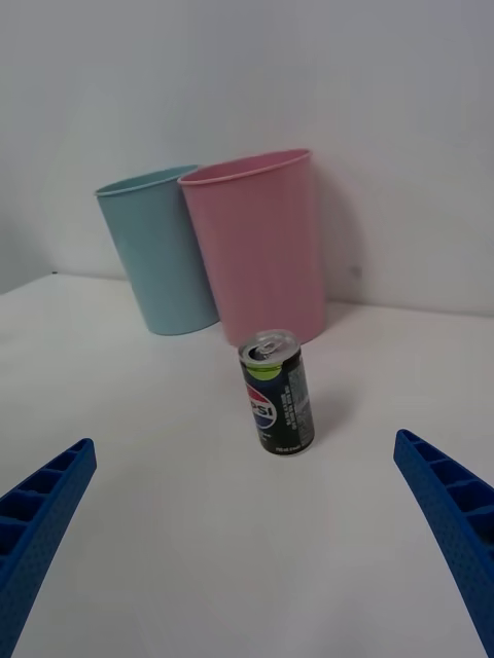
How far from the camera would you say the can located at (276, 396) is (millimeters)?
Around 329 mm
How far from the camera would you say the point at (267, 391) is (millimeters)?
Around 328 mm
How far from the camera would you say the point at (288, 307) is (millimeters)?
Around 497 mm
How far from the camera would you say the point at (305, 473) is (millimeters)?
Around 343 mm
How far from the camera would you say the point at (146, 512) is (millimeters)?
Around 341 mm
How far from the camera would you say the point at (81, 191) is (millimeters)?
Around 846 mm
